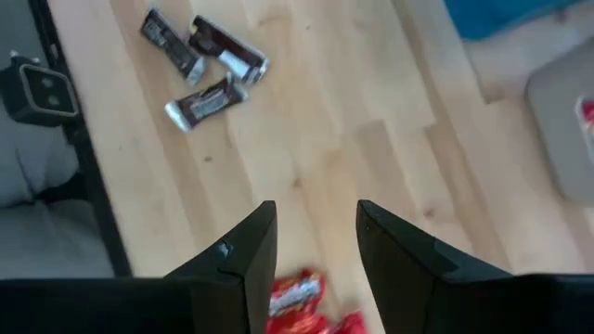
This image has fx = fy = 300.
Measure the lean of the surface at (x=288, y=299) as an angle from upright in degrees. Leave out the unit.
75
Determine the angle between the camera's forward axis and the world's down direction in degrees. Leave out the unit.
6
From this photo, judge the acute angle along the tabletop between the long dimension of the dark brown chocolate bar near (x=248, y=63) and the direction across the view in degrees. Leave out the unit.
36
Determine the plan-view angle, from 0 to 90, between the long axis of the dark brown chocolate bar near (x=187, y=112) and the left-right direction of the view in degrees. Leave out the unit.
28
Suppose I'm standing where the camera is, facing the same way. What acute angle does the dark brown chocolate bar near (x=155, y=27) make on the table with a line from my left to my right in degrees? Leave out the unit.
46
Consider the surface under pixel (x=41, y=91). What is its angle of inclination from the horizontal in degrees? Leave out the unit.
84
